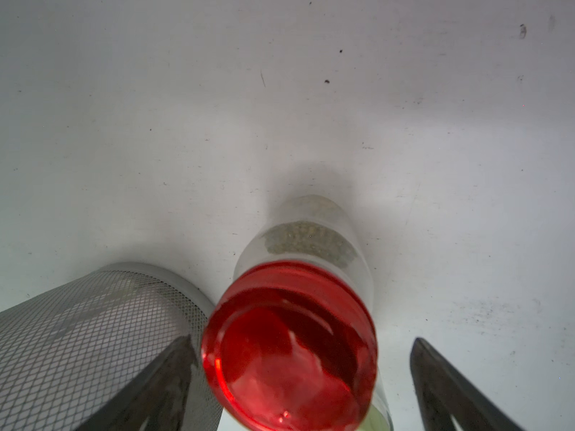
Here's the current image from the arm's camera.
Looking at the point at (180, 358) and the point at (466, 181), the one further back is the point at (466, 181).
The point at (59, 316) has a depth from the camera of 16.1 centimetres.
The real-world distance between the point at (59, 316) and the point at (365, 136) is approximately 24.0 centimetres.
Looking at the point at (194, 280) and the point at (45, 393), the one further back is the point at (194, 280).
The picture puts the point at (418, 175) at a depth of 19.0 centimetres.
